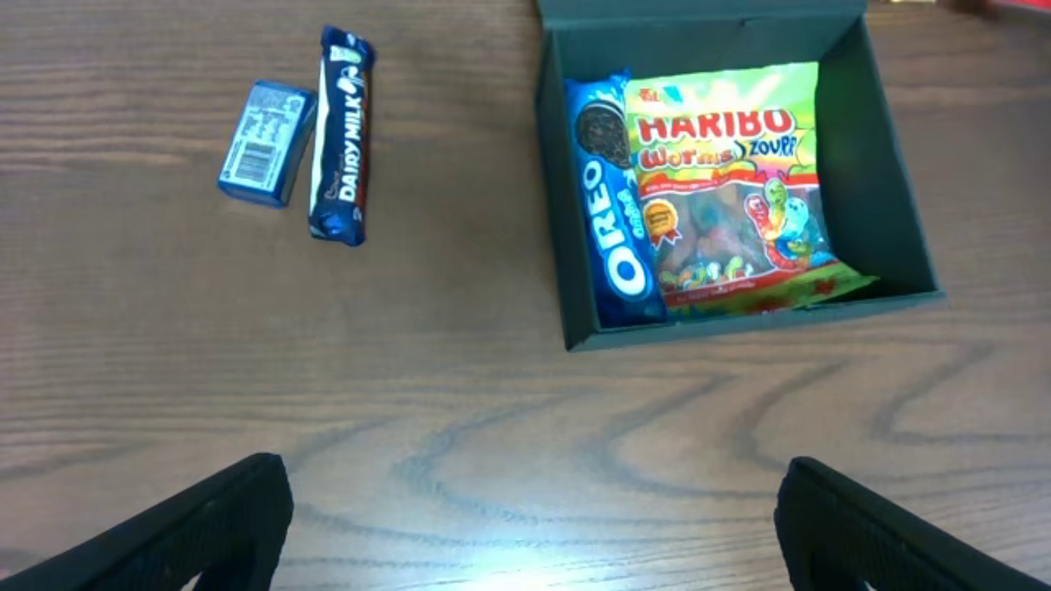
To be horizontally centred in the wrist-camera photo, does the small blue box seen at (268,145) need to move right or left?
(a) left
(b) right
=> b
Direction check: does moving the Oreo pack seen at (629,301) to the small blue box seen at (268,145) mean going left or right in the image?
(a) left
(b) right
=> a
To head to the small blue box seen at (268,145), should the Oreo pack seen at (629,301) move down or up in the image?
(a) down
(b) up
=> b
